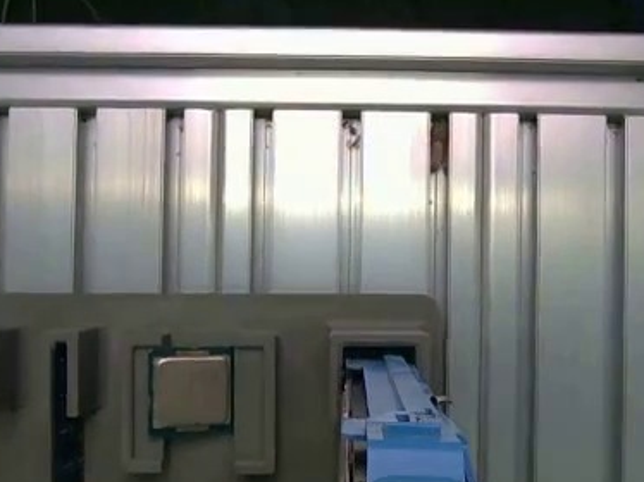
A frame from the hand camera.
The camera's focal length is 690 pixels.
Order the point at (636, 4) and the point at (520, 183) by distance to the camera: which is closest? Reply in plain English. Looks like the point at (520, 183).
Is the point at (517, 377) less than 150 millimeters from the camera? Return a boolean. false
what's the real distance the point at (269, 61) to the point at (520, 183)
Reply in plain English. Estimated: 127 millimeters.
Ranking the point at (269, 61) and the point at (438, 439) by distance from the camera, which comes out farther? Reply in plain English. It's the point at (269, 61).
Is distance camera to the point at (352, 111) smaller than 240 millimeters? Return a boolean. false
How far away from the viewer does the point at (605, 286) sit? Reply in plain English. 304 millimeters, roughly.
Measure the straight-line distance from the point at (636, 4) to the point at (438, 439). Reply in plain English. Just about 1221 millimeters.
